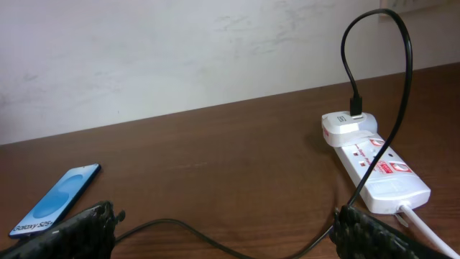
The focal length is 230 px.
In the approach direction, what's the distance between the fingertips and the strip located at column 394, row 188 (inches)?
Answer: roughly 5.5 inches
Which way should the end effector shift to line up with the strip located at column 394, row 188, left or right?
Answer: right
Tell me the distance from the viewpoint to the black plug located at column 356, row 114. I need it in inches.
Answer: roughly 13.4 inches
right shift needed to reach the black plug located at column 356, row 114?
Answer: yes
